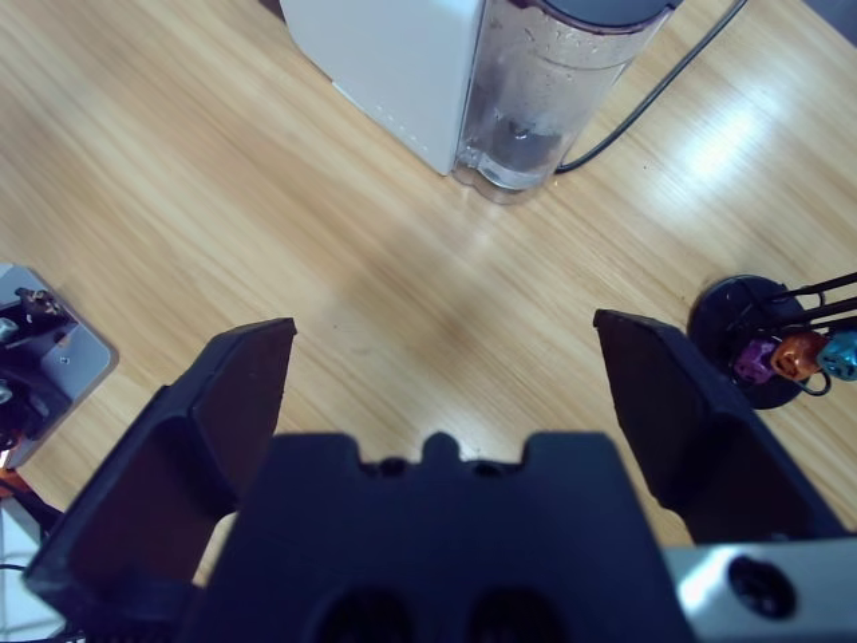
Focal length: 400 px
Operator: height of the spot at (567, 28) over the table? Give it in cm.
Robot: Its height is 16.2 cm.
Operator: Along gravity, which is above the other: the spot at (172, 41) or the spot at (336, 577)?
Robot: It's the spot at (336, 577).
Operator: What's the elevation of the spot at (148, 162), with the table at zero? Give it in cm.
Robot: It's 0.0 cm up.
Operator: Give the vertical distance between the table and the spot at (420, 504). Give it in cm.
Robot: It's 25.1 cm up.
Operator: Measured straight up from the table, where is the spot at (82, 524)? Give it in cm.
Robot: Its height is 24.3 cm.
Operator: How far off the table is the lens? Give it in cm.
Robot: It's 30.5 cm up.
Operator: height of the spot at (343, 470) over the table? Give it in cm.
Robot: It's 24.5 cm up.
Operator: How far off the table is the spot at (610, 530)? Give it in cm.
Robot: It's 25.6 cm up.
